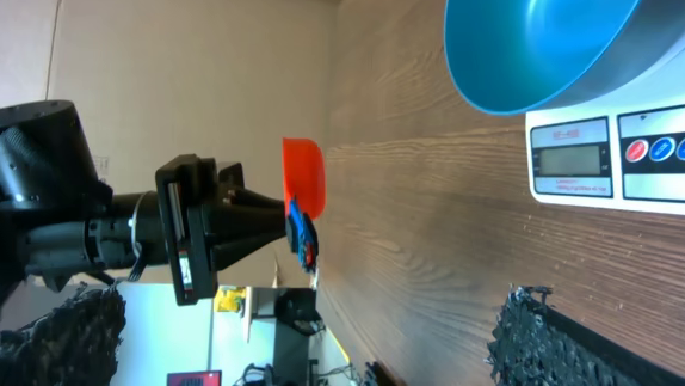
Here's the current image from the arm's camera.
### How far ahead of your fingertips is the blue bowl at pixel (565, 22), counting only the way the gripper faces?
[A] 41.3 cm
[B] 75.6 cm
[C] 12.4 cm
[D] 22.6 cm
D

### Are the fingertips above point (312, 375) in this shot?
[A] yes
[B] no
A

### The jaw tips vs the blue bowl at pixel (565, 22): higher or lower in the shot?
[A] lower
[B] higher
A

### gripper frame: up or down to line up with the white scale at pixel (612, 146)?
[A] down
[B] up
A

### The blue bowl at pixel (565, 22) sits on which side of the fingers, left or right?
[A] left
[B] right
B

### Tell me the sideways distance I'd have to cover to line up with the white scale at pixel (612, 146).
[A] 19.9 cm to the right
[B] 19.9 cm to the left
A

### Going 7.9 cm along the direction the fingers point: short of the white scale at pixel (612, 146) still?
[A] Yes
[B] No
A

